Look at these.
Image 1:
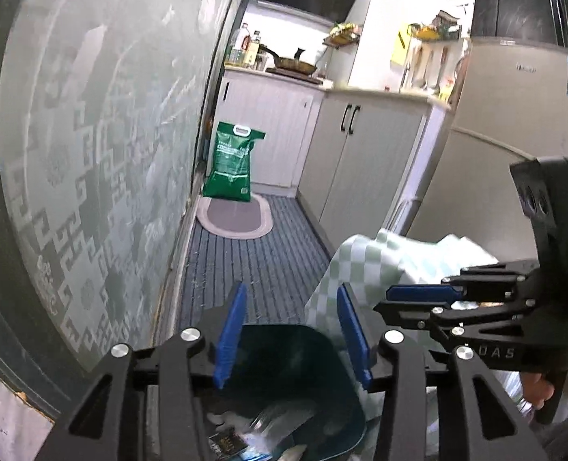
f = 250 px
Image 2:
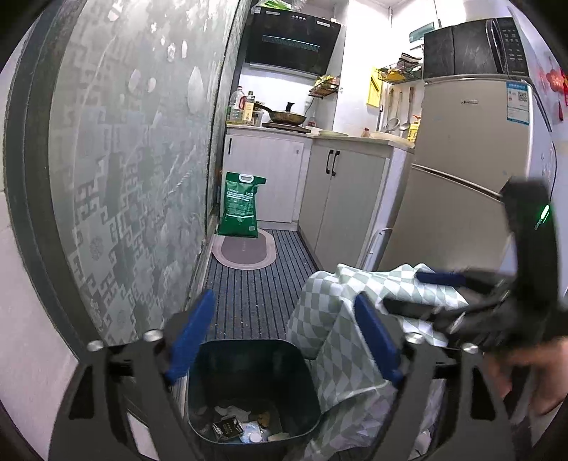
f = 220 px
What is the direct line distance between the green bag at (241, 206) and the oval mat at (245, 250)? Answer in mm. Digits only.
304

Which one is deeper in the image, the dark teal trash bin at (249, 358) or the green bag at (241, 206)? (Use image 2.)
green bag

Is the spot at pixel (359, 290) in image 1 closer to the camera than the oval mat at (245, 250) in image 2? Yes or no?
Yes

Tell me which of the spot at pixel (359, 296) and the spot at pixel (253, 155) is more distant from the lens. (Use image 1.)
spot at pixel (253, 155)

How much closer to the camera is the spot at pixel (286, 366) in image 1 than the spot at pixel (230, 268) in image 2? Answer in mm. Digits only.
687

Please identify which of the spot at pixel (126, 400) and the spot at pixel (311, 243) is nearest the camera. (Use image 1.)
spot at pixel (126, 400)

